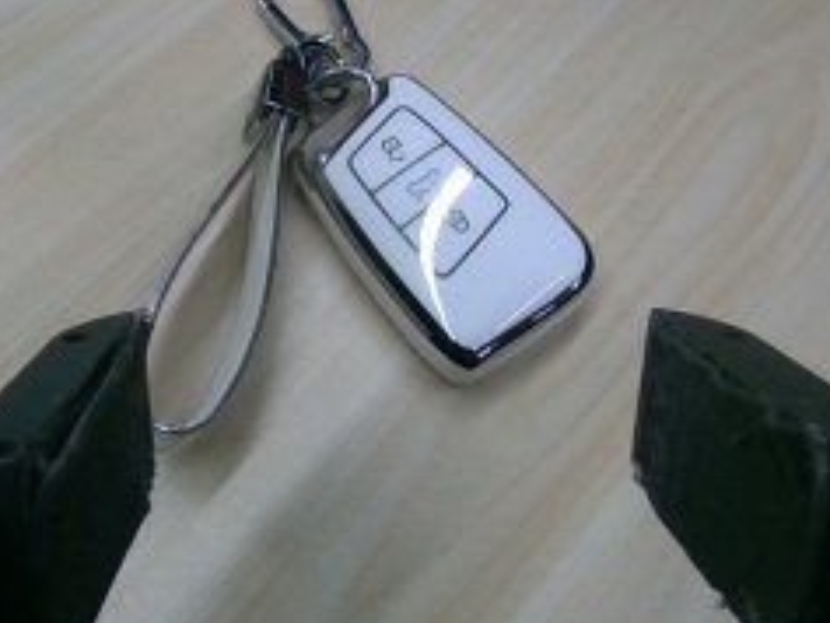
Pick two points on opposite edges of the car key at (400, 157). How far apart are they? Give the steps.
True size ~ 3.7 cm
Edge pixels: (327, 223), (453, 111)
Size in pixels = sqrt((453 - 327)**2 + (223 - 111)**2) = 169 px
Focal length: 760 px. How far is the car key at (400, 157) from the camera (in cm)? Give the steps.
Distance from the camera = focal length * true size / size in pixels = 760 * 3.7 / 169 = 16.6 cm
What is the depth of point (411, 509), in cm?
14.4
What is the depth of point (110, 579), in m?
0.082
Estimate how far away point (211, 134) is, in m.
0.184
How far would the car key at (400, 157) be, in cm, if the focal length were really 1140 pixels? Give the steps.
Distance from the camera = focal length * true size / size in pixels = 1140 * 3.7 / 169 = 25.0 cm
